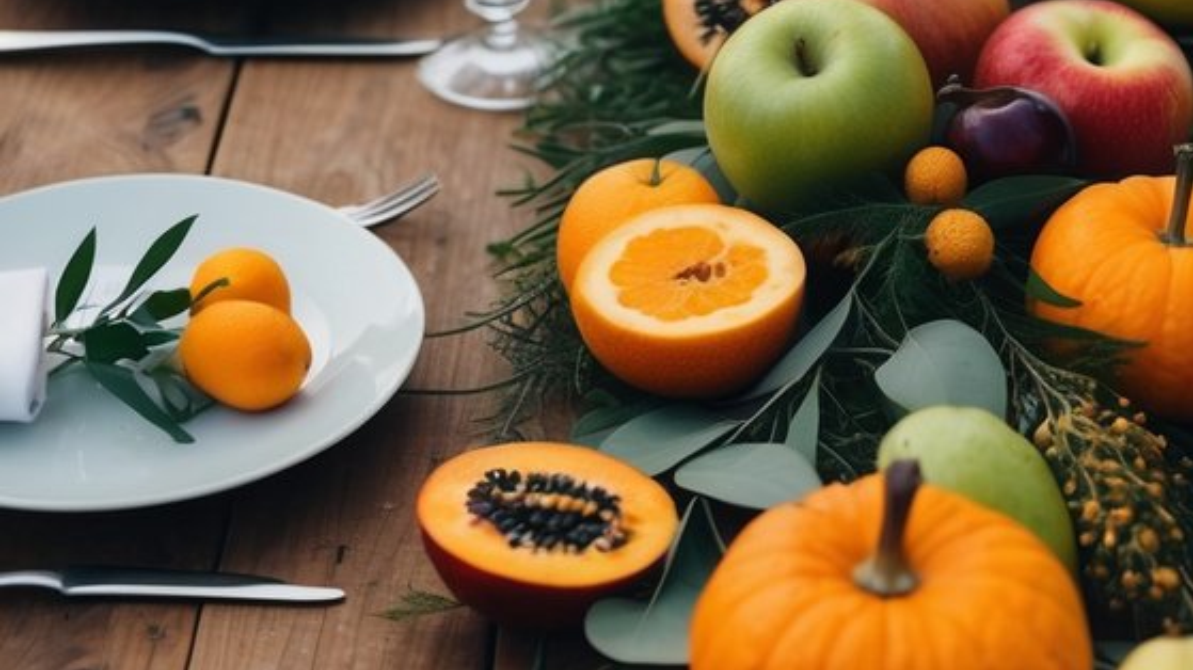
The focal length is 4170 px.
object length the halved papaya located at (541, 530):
0.3 ft.
